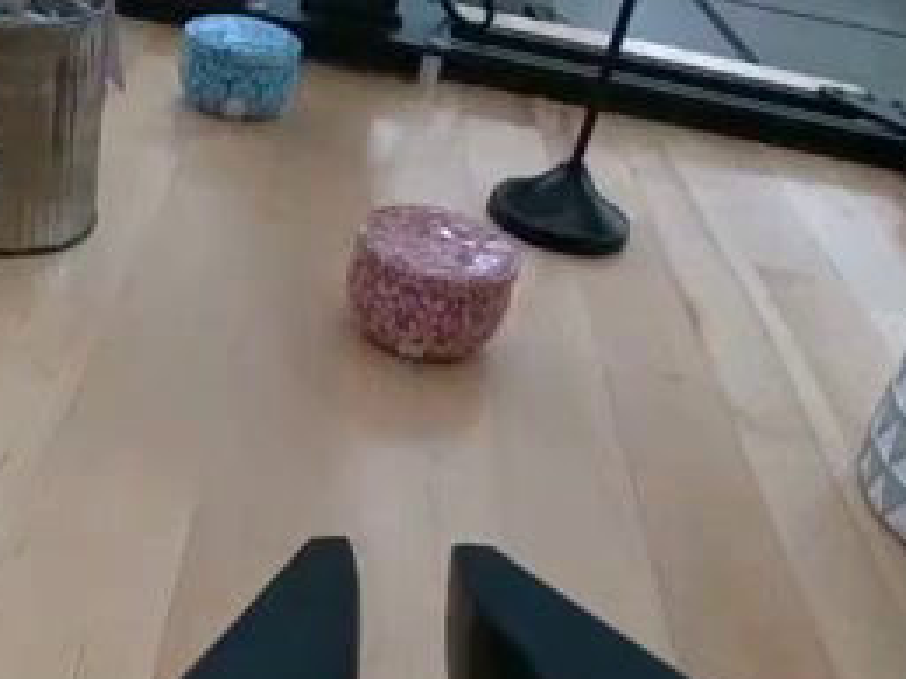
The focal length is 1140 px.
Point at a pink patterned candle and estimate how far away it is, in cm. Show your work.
Location: (432, 264)
Endpoints: (352, 262), (506, 306)
Span in pixels = √((506 - 352)² + (306 - 262)²) = 160 px
Real span ≈ 5.9 cm
Depth = focal length · real span / span in pixels = 1140 · 5.9 / 160 = 42.0 cm
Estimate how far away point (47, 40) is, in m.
0.396
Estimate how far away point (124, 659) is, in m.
0.285
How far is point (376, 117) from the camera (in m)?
0.639
